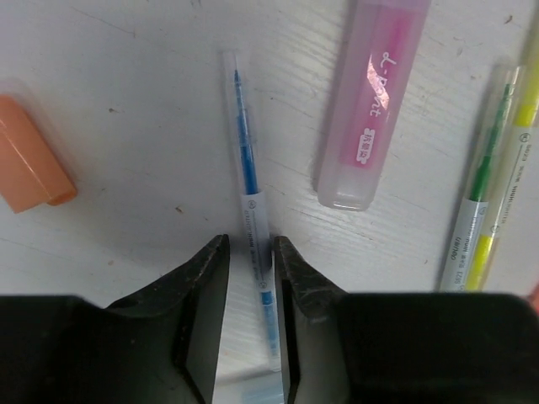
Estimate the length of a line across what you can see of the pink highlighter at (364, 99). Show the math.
Physical size: about 2.5 cm
Endpoints: (332, 90), (398, 109)
Size in the image = sqrt((398 - 332)^2 + (109 - 90)^2) = 69 px
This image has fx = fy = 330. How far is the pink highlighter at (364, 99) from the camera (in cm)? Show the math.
Depth = focal length * physical size / size in the image = 330 * 2.5 / 69 = 12.0 cm
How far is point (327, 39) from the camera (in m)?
0.119
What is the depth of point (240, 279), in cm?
15.8
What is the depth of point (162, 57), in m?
0.119
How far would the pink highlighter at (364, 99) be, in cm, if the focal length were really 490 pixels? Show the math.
Depth = focal length * physical size / size in the image = 490 * 2.5 / 69 = 17.8 cm
